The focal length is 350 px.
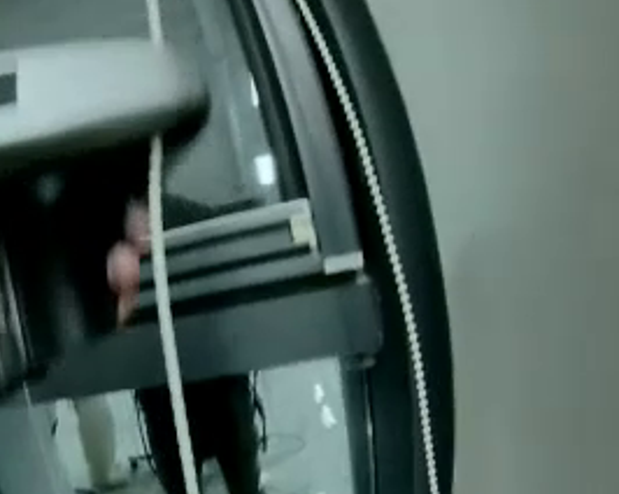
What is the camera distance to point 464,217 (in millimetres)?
270

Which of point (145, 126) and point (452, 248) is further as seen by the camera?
point (452, 248)

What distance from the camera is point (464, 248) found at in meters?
0.27

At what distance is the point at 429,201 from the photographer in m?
0.28

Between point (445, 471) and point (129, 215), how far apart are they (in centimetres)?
30.3

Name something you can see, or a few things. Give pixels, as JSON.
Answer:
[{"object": "chain", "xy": [159, 297]}]

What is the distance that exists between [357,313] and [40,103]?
11.24 inches

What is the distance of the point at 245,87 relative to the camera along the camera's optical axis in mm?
343

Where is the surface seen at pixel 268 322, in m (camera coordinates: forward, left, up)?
(0.315, 0.035, -0.068)

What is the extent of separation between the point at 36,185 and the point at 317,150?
0.758 ft

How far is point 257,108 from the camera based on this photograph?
1.123 ft

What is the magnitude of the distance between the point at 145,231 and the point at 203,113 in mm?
55

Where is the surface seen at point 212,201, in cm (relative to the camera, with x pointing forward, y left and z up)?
(33.1, 8.9, 4.5)

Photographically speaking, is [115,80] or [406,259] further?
[406,259]

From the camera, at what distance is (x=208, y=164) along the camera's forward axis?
0.34 m

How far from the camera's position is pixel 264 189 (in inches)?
13.25

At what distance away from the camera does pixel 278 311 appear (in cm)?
31.7
